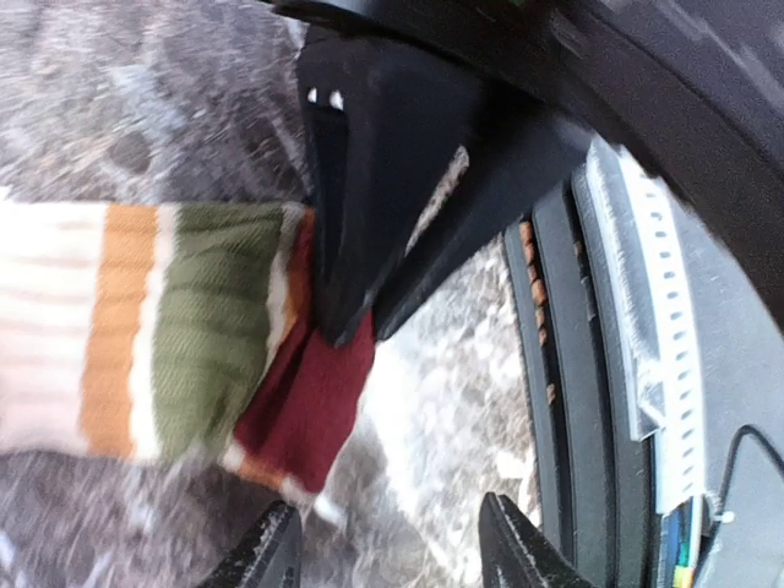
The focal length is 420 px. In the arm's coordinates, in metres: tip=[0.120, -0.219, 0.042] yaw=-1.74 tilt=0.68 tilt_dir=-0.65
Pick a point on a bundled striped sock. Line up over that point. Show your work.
Bundled striped sock: at (148, 319)
Spot straight below the gripper: (354, 485)
Gap right in the picture ≈ -0.062 m
Gap up in the picture ≈ 0.049 m
Picture right, in the arm's axes = (cos(yaw), sin(yaw)) = (cos(-1.74), sin(-1.74)) = (-0.168, -0.986)
Picture up, in the arm's axes = (-sin(yaw), cos(yaw)) = (0.986, -0.168)
Move = gap right × picture right + gap up × picture up = -0.062 × (-0.168, -0.986) + 0.049 × (0.986, -0.168) = (0.059, 0.053) m
New position = tip + move = (0.120, -0.219) + (0.059, 0.053) = (0.179, -0.166) m
Distance to move = √(0.059² + 0.053²) = 0.079 m
Lined up to begin with (within 0.02 m)? 0.079 ≥ 0.02, so no
